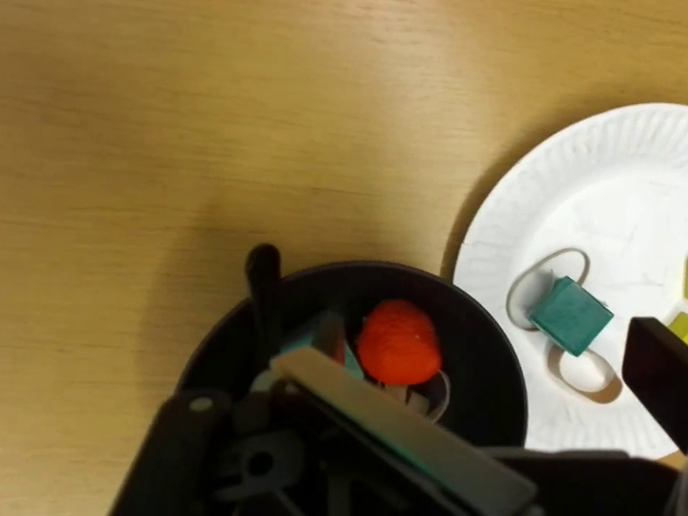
Question: Give the depth of pixel (x=149, y=150) relative to the camera. Answer in centimetres. Round it.
Answer: About 27 centimetres

Question: How far is pixel (x=108, y=372) to pixel (x=316, y=274) (centimetres)? Round it.
Answer: About 13 centimetres

Question: Which is closer to the camera if you compare pixel (x=108, y=372) and pixel (x=316, y=274)?
Answer: Pixel (x=316, y=274)

Question: How much distance separates the camera from pixel (x=160, y=205) (centimetres)? Round it.
Answer: About 28 centimetres

Question: Roughly how far is pixel (x=149, y=150) from pixel (x=214, y=219) in the actual scene (centimetres)? Round it.
Answer: About 5 centimetres

Question: Estimate the camera's range to pixel (x=214, y=219). Answer in centimetres. Round it.
Answer: About 28 centimetres

